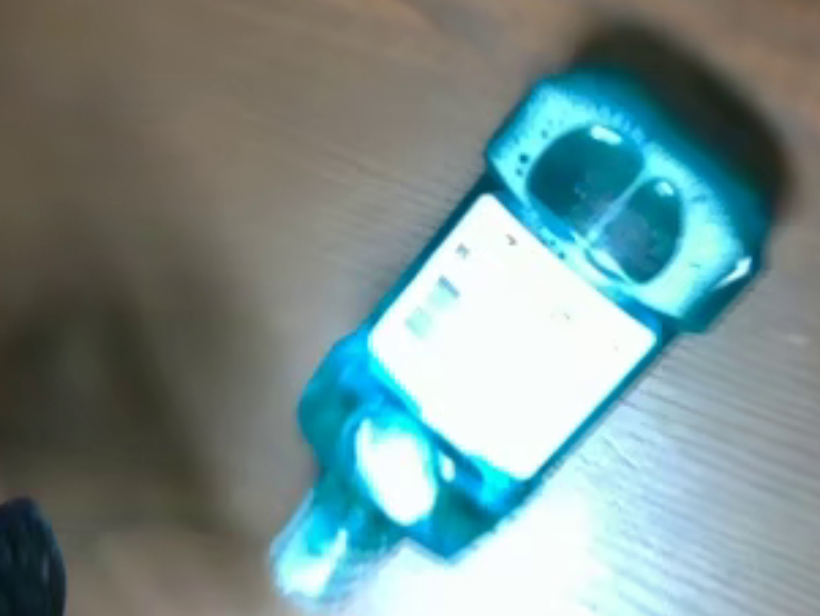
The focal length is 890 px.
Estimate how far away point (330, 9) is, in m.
0.262
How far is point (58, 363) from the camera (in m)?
0.311
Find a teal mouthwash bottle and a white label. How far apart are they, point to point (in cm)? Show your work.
Teal mouthwash bottle: at (587, 260), depth: about 21.8 cm
White label: at (508, 347), depth: about 22.7 cm
Difference across the image: about 3.0 cm
Depth difference = 22.7 - 21.8 = 0.9 cm
Straight-line distance = sqrt(difference across the image^2 + depth difference^2) = sqrt(3.0^2 + 0.9^2) = 3.1 cm
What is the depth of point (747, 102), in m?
0.232
